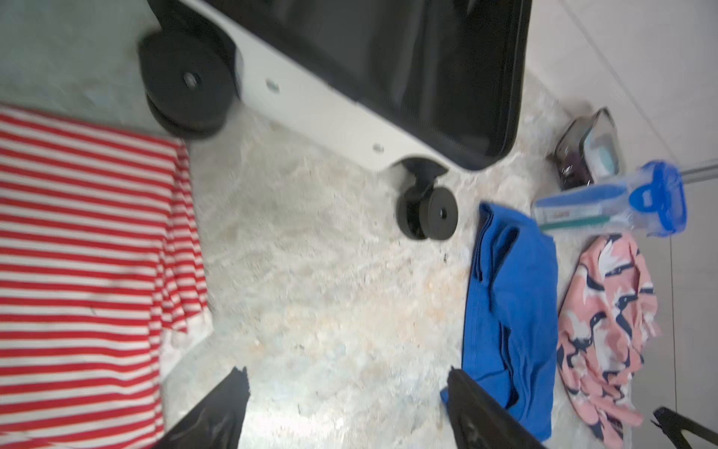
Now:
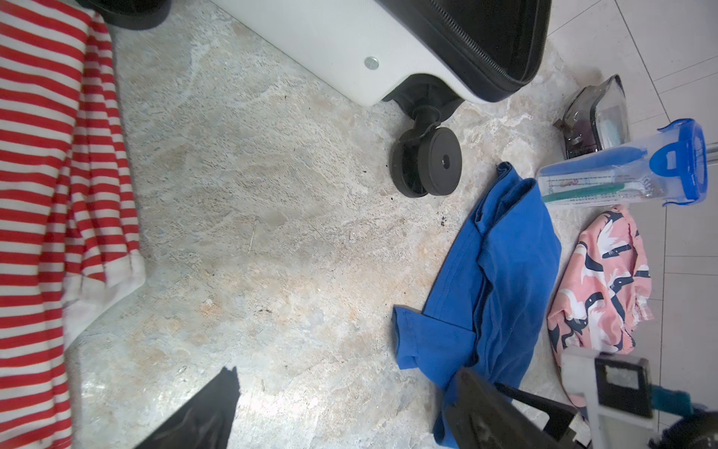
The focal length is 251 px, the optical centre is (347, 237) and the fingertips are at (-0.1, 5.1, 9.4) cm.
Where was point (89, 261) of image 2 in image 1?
[177, 319]
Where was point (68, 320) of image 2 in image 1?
[162, 363]
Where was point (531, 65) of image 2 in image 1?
[509, 139]
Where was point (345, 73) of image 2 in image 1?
[356, 152]
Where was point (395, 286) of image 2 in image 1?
[405, 319]
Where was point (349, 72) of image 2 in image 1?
[359, 152]
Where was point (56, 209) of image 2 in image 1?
[157, 283]
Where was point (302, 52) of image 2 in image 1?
[321, 137]
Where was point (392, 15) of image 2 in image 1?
[390, 123]
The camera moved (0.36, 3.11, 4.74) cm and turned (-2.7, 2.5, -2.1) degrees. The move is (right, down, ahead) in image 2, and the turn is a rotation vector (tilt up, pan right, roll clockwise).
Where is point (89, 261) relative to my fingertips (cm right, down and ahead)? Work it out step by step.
In image 1: (177, 319)
Lens distortion: small
Without the rotation = (177, 319) rotated by (2.7, -2.5, 2.1) degrees = (160, 302)
Shift in x = 160 - 89 = 71 px
Pixels from centre = 160 - 347 = -187 px
Depth = (focal length * move right - pixels from centre * move ahead) / shift = (251 * 0.36 - (-187) * 4.74) / 71 = (90.36 - (-886.38)) / 71 = 976.74 / 71 = 13.8 cm
Right of the camera = (x - centre x) * depth / focal length = (89 - 347) * 13.8 / 251 = -14.2 cm
Down from the camera = (y - centre y) * depth / focal length = (261 - 237) * 13.8 / 251 = 1.3 cm
Offset = (right, down, depth) - fingertips = (-14.2, 1.3, 13.8) - (-0.1, 5.1, 9.4) = (-14.1, -3.8, 4.4) cm
If I closed now, would that point be between the fingertips? no
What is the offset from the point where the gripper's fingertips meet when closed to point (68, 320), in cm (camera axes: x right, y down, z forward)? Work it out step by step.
In image 1: (162, 363)
Lens distortion: small
Without the rotation = (162, 363) rotated by (2.7, -2.5, 2.1) degrees = (144, 345)
Shift in x = 144 - 68 = 76 px
Pixels from centre = 144 - 347 = -203 px
Depth = (focal length * move right - pixels from centre * move ahead) / shift = (251 * 0.36 - (-203) * 4.74) / 76 = (90.36 - (-962.22)) / 76 = 1052.58 / 76 = 13.8 cm
Right of the camera ~ -15.4 cm
Down from the camera ~ 4.2 cm
Offset = (right, down, depth) - fingertips = (-15.4, 4.2, 13.8) - (-0.1, 5.1, 9.4) = (-15.3, -0.9, 4.4) cm
If I closed now, would that point be between the fingertips? no
